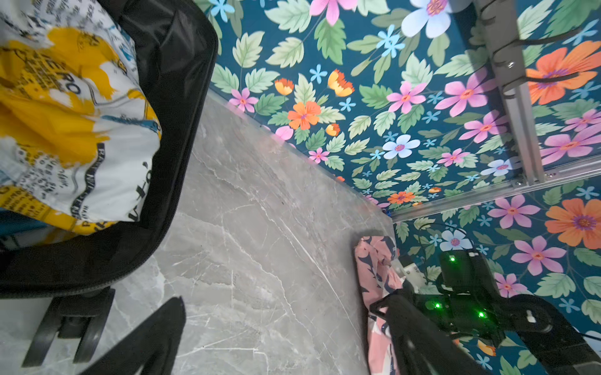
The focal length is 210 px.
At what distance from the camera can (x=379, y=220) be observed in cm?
73.0

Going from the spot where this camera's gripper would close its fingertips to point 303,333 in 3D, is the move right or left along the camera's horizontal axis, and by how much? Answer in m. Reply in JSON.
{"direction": "right", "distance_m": 0.025}

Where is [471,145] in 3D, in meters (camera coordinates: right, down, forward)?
(0.453, -0.103, 0.520)

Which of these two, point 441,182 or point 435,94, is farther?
point 441,182

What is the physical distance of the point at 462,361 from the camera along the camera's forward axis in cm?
6.2

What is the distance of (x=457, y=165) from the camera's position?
0.58m

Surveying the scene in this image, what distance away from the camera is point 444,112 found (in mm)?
449

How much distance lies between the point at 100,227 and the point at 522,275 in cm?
90.1

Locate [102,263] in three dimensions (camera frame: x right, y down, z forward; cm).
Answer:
(-14.7, 5.4, 16.4)

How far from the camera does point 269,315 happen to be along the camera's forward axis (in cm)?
34.8

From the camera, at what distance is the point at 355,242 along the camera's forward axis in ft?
1.94

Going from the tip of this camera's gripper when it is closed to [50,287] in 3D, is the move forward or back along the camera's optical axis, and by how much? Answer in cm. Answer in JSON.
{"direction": "forward", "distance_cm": 3.8}

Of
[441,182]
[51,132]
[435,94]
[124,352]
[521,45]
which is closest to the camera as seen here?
[124,352]

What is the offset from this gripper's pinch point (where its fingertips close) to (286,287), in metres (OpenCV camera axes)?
(-0.005, 0.119, 0.295)

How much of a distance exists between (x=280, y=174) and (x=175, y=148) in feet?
0.88

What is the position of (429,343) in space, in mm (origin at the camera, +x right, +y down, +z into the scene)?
(50, 51, 74)

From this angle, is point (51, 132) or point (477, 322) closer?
point (51, 132)

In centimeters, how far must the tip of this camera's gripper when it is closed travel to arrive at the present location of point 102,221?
16.7

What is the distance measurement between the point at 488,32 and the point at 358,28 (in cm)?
18.0

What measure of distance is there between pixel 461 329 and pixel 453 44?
0.43 metres

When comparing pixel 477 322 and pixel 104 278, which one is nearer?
pixel 104 278

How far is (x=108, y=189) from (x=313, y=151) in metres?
0.47

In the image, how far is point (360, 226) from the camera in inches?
25.24

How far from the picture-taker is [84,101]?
17.7 cm

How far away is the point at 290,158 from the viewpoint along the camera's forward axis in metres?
0.51

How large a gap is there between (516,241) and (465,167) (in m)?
0.25

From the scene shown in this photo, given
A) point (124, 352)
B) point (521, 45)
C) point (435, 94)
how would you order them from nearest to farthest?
point (124, 352), point (521, 45), point (435, 94)
